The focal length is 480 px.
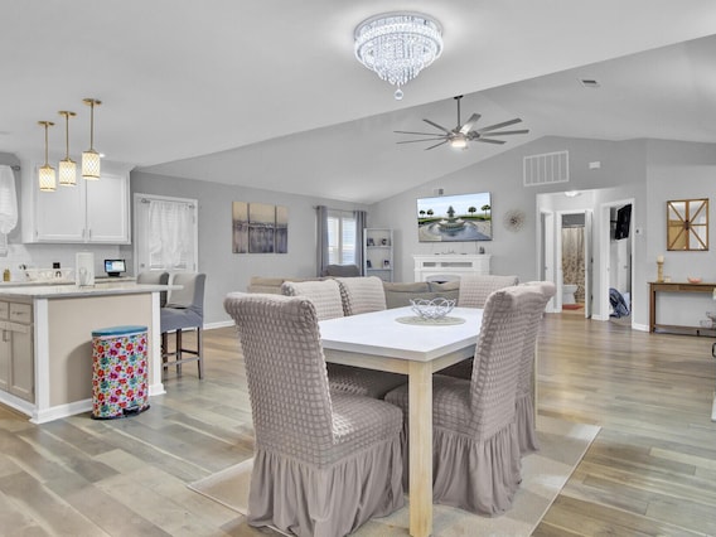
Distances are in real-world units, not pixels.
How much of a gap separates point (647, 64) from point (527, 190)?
4.82 m

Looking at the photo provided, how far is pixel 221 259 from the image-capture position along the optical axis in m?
7.55

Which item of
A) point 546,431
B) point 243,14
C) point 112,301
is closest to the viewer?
point 243,14

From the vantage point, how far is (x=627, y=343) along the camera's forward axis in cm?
585

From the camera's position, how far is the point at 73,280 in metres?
5.22

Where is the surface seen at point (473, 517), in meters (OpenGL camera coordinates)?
(0.47, -1.02, -1.97)

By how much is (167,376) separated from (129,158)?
274 cm

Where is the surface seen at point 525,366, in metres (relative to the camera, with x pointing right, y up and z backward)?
(0.84, -0.49, -2.42)

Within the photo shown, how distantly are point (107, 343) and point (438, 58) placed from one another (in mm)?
2868

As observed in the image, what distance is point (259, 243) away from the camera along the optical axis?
26.6 feet

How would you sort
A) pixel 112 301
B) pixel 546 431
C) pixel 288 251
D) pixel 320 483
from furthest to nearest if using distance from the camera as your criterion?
pixel 288 251
pixel 112 301
pixel 546 431
pixel 320 483

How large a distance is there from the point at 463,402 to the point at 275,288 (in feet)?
15.4

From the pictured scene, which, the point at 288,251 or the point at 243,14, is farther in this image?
the point at 288,251

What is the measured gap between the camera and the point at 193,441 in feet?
9.35

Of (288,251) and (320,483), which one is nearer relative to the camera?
(320,483)

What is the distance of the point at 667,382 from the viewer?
158 inches

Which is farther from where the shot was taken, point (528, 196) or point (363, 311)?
point (528, 196)

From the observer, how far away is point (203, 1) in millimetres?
2311

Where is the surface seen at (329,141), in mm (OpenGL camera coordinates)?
(-427, 1910, -7259)

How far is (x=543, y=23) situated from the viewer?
8.27ft

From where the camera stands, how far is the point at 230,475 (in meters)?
2.39

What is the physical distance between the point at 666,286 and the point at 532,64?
188 inches

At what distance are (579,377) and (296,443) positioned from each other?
10.7ft
